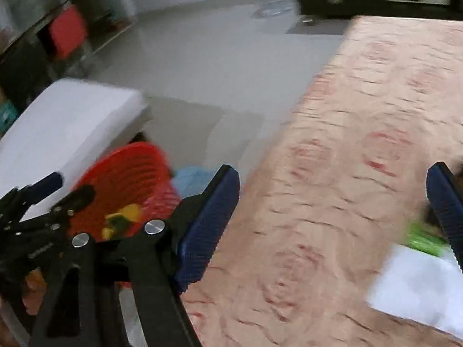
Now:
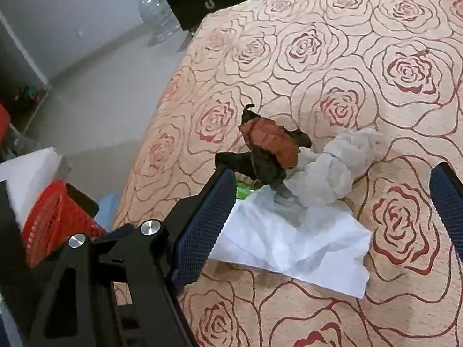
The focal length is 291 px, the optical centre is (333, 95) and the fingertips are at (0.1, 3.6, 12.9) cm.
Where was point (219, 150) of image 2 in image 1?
[393, 187]
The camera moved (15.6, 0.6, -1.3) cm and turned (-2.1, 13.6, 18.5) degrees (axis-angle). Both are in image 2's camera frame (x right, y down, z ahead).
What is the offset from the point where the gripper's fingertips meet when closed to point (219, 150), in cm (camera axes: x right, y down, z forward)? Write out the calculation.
Match in image 1: (393, 187)
Lens distortion: too large to triangulate
Estimated depth ≈ 32.7 cm
Right of the camera ≈ -13.8 cm
Down from the camera ≈ 6.6 cm
From the fingertips = (right, down, depth) - fingertips = (-13.8, 6.6, 32.7) - (0.1, 3.6, 12.9) = (-13.9, 3.0, 19.8) cm
Would closing now pinch that exact spot? no
